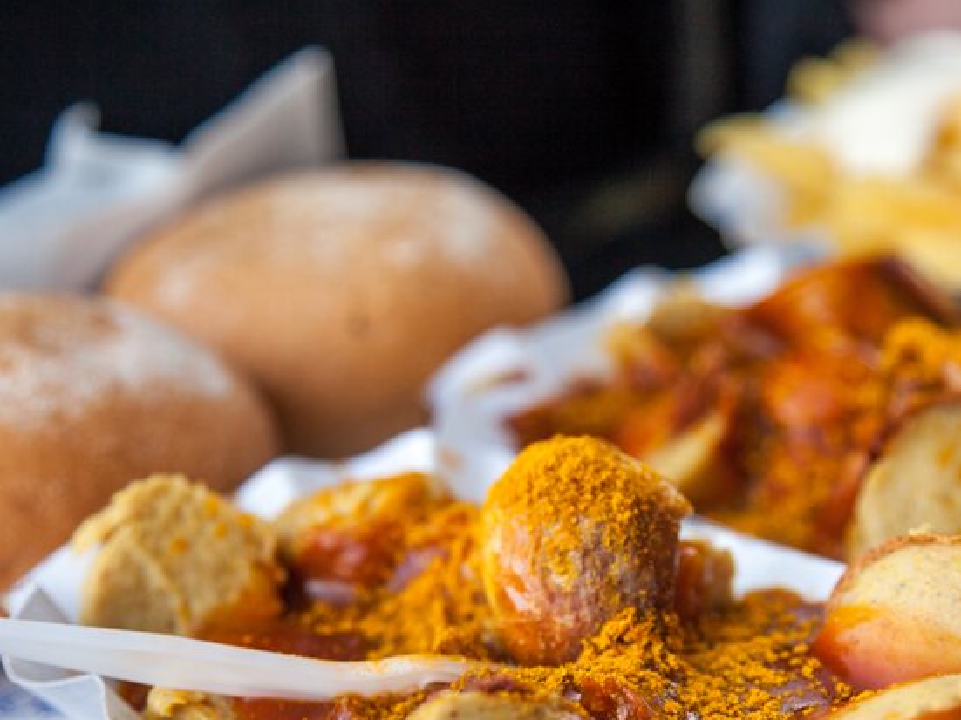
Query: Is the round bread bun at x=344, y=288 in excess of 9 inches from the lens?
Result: Yes.
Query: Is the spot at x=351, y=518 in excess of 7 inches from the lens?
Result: Yes.
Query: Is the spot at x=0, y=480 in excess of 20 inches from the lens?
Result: No.
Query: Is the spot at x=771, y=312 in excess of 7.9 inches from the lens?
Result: Yes.
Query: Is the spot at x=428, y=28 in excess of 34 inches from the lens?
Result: No.
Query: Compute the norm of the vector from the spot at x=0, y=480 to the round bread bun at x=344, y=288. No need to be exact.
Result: Somewhere around 4 inches.
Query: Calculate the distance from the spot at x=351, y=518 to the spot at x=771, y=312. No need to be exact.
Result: Approximately 5 inches.
